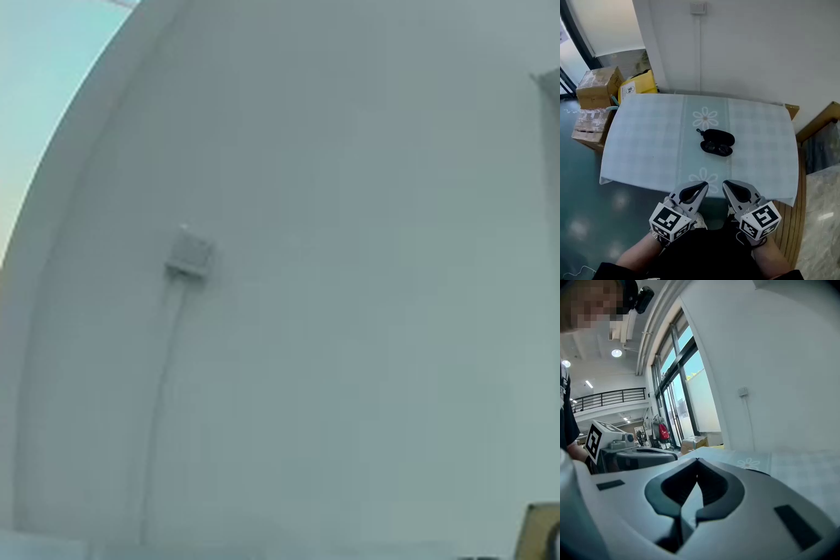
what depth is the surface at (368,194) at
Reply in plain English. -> Depth: 99.7 centimetres.
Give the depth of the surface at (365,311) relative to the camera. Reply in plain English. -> Maybe 95.8 centimetres.
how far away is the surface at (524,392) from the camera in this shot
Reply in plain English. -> About 104.6 centimetres from the camera.
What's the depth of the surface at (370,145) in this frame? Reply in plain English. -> Maybe 101.3 centimetres.
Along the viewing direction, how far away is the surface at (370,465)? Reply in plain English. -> The surface at (370,465) sits about 90.4 centimetres away.
